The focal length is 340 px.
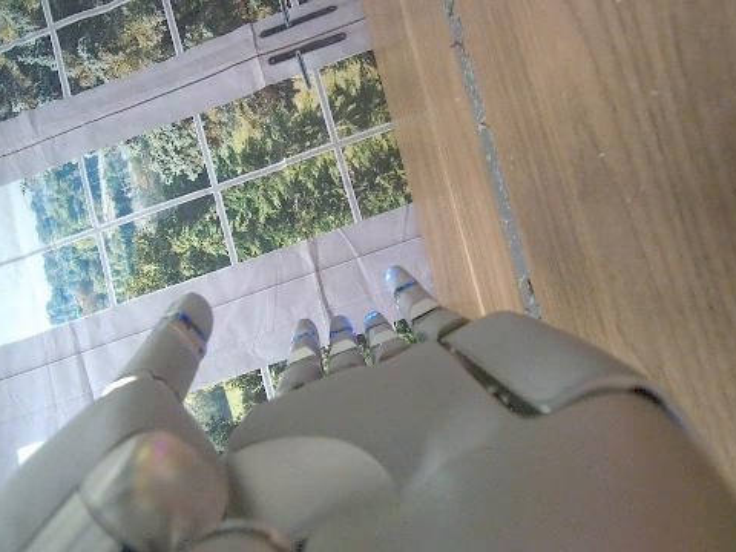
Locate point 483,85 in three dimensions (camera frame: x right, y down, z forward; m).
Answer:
(0.077, -0.119, 0.247)

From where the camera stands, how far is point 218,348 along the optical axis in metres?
0.487

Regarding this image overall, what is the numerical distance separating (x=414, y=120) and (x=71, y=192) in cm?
52.9

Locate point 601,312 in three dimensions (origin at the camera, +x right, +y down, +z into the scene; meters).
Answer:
(0.118, 0.017, 0.190)

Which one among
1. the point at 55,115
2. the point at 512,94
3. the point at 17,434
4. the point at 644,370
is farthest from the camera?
the point at 55,115

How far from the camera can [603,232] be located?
6.91 inches

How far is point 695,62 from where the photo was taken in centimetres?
12.1

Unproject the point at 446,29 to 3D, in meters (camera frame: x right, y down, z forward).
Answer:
(0.059, -0.176, 0.280)

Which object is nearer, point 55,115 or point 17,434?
point 17,434

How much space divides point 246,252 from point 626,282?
451 mm

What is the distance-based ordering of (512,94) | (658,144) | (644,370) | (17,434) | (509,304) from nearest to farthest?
(658,144) < (644,370) < (512,94) < (509,304) < (17,434)

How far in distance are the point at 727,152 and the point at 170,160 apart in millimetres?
587

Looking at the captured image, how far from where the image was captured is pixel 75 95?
51.2cm

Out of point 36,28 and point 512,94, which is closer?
point 512,94

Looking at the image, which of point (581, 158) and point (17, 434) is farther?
point (17, 434)

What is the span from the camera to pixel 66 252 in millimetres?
486

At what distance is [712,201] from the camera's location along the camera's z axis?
0.127m

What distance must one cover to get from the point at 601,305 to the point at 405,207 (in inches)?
14.19

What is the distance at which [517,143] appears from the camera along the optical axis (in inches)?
8.89

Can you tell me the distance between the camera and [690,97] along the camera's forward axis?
0.125m

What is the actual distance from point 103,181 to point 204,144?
16.9cm

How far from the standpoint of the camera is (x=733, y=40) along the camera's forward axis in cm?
11.1

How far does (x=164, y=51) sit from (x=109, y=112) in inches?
4.98
